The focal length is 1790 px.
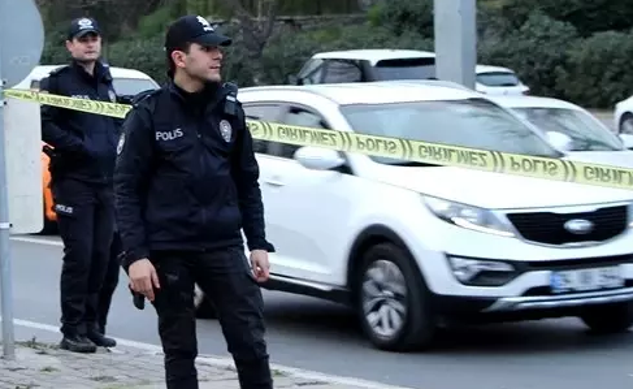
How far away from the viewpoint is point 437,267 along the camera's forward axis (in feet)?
38.1

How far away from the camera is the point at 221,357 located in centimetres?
1158

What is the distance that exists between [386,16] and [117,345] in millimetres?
38816

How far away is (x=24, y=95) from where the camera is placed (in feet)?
33.6

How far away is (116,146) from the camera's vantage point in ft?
35.8

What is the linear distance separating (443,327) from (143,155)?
635cm

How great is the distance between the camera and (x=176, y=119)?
7057 millimetres

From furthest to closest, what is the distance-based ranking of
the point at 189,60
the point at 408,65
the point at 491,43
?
1. the point at 491,43
2. the point at 408,65
3. the point at 189,60

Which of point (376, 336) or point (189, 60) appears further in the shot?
point (376, 336)

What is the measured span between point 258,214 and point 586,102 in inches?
1483

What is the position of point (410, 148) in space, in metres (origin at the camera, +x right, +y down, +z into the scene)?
(0.39, -0.19, 7.57)

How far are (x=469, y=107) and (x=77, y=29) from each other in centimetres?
391

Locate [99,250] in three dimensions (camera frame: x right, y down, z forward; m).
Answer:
(-1.33, 0.34, 10.92)

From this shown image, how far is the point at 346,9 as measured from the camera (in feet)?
185

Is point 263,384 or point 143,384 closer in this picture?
point 263,384

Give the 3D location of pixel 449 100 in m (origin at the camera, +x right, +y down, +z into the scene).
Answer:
(0.99, -0.70, 13.52)

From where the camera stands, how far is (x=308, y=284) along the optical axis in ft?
41.4

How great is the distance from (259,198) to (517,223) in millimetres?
4668

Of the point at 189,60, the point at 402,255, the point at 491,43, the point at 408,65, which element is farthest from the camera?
the point at 491,43

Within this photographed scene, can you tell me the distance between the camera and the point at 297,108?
43.7 feet

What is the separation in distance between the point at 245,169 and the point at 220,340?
18.0 ft

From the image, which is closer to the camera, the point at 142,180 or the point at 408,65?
the point at 142,180

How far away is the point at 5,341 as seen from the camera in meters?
10.3
